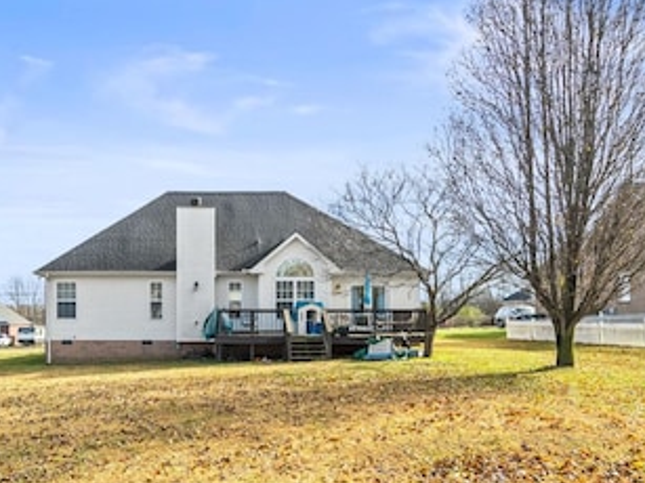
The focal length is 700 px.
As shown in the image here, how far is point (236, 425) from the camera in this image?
1169 centimetres

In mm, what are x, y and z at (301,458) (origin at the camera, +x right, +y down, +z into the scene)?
(-288, 2923, 9300)

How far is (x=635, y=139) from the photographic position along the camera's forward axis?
1842 cm

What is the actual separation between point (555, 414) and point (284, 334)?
43.4ft

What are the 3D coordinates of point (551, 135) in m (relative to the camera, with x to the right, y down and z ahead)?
(5.35, -2.47, 18.58)

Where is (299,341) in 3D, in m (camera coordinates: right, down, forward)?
(-0.86, 3.53, 24.67)

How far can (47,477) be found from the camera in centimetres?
798

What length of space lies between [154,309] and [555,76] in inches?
627

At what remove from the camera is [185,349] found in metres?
26.6

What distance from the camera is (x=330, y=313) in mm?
25484

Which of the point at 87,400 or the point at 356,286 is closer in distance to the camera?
the point at 87,400

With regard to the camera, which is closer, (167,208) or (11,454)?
(11,454)

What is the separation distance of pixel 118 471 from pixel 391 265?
20237 millimetres

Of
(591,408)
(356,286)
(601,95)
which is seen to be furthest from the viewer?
(356,286)

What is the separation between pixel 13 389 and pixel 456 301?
15005mm

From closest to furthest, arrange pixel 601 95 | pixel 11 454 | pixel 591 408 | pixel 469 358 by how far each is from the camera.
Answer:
pixel 11 454 < pixel 591 408 < pixel 601 95 < pixel 469 358

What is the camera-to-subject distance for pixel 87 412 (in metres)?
13.1

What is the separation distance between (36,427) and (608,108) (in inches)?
585

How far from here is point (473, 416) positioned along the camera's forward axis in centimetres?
1227

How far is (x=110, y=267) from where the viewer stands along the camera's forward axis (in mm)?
26481

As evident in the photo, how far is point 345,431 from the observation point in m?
11.1

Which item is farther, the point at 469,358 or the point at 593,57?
the point at 469,358

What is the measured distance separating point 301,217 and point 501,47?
41.1ft
